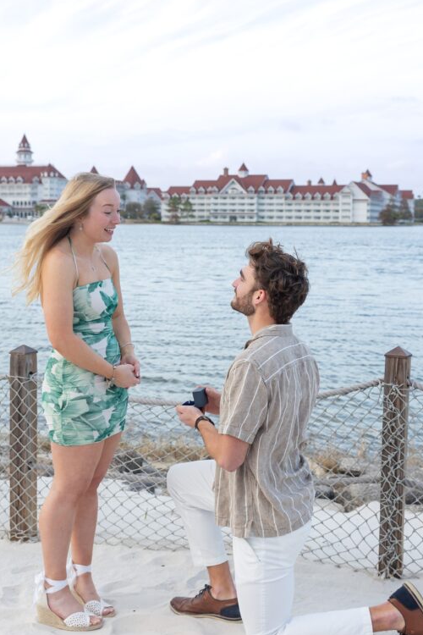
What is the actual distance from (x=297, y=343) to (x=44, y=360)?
44.4 feet

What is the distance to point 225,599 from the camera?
11.9 feet

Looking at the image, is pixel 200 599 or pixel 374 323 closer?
pixel 200 599

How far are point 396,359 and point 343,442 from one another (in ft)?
16.0

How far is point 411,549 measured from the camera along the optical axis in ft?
15.1

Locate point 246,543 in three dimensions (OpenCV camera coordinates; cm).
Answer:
(14, 91, 318)

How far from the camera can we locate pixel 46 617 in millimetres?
3541

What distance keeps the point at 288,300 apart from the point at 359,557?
2277mm

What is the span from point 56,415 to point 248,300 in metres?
1.01

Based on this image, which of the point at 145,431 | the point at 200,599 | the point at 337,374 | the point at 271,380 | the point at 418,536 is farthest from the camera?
the point at 337,374

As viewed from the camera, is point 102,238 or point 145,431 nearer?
point 102,238

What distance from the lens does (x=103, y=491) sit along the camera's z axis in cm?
584

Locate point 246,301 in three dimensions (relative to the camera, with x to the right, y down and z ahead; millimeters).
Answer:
(141, -63, 3097)

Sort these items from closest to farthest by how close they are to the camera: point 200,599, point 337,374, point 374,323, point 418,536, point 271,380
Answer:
point 271,380 < point 200,599 < point 418,536 < point 337,374 < point 374,323

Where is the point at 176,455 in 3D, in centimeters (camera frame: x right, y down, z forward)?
(-34, 134, 763)

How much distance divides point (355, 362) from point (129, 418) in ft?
40.0

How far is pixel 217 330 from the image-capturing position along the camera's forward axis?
70.5 feet

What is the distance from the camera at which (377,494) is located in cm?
613

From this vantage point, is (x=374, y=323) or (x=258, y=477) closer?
(x=258, y=477)

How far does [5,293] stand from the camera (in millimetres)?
32582

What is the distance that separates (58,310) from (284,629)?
5.29ft

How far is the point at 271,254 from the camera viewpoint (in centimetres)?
300

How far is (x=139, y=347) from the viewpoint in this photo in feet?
62.0
